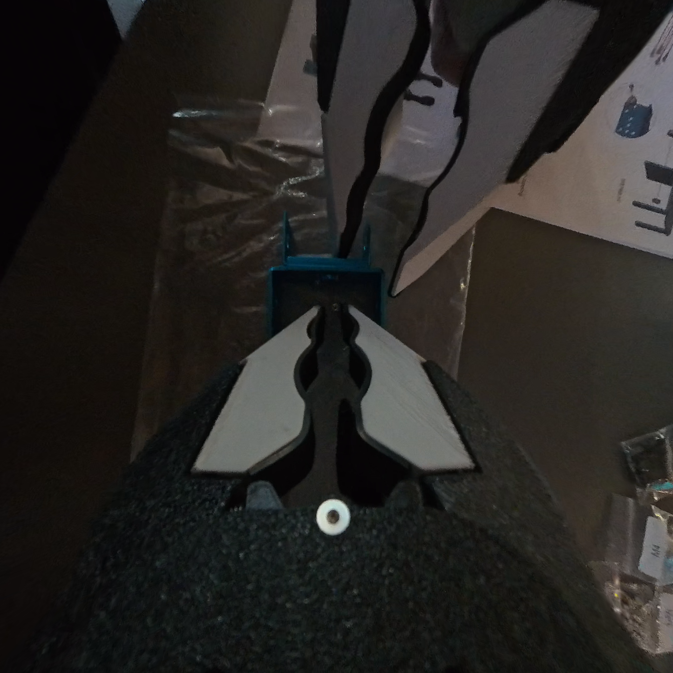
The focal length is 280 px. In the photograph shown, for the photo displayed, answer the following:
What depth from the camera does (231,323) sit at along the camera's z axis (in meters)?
0.159

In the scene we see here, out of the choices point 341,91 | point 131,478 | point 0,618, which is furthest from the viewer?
point 0,618

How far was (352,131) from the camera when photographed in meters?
0.109

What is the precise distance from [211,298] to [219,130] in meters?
0.095

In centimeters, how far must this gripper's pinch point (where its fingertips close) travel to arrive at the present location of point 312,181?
7.6

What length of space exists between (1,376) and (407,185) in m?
0.248

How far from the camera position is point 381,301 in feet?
0.478

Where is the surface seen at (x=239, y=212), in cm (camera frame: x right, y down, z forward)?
(-5.5, -7.0, 16.0)

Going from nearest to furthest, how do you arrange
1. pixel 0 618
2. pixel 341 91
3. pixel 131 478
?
pixel 131 478 < pixel 341 91 < pixel 0 618

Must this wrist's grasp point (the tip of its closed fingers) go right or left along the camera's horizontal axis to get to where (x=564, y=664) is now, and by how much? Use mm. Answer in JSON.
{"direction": "right", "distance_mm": 31}

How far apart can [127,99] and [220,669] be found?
9.26 inches

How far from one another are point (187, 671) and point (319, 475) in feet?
0.425

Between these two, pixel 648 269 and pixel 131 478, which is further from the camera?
pixel 648 269

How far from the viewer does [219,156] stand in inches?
6.28

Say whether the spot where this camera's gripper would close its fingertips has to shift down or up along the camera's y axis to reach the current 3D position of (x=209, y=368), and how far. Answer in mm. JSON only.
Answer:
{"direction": "down", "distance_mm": 33}

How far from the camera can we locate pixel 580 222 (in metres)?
0.170

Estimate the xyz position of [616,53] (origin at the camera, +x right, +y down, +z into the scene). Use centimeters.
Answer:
(7.3, -7.4, 7.4)

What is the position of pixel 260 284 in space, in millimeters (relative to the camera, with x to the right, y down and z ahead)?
(-43, -29, 160)

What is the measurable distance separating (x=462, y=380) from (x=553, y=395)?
5.6 cm

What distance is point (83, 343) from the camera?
154mm

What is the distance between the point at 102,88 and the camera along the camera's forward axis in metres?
0.156

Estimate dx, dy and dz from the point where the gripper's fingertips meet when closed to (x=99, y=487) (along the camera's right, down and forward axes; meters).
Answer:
(-0.128, 0.098, 0.002)

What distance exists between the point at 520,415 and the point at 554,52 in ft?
0.530

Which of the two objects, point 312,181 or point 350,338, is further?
point 312,181

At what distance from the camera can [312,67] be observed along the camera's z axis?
6.40 inches

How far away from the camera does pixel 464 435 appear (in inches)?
2.78

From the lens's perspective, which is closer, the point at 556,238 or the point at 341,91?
the point at 341,91
